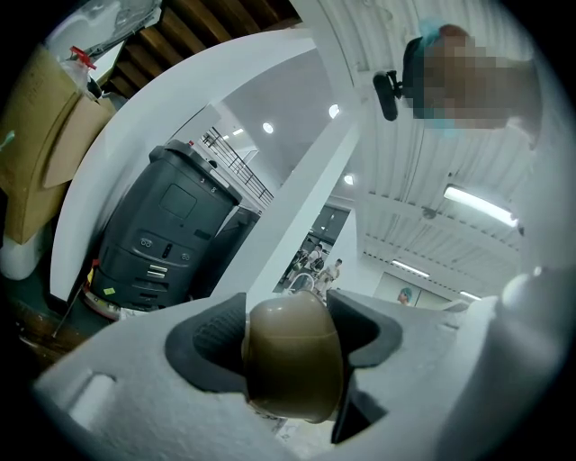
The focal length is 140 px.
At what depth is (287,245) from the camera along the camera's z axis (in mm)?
752

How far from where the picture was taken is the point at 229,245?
3.377 ft

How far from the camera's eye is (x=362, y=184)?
2.12 m

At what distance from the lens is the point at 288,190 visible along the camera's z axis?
0.84 m

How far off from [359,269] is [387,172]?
13.916ft

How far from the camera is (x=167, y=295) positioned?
2.002ft

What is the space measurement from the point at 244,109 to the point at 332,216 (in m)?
6.10

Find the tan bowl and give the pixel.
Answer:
(289, 360)

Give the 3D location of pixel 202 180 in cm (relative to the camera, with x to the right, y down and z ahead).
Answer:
(-41.9, -23.6, 58.6)

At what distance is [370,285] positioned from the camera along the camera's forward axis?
14.583 ft

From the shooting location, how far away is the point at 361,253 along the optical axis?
4774 millimetres

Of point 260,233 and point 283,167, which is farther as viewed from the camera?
point 283,167

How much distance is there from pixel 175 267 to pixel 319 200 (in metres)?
0.94

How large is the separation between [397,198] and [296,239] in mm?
2182

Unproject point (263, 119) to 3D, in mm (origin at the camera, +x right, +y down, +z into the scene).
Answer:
(-886, -3879, 4032)

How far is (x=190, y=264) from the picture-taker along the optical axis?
27.29 inches

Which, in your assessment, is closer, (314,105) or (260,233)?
(260,233)

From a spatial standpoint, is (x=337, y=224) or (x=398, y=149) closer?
(x=398, y=149)
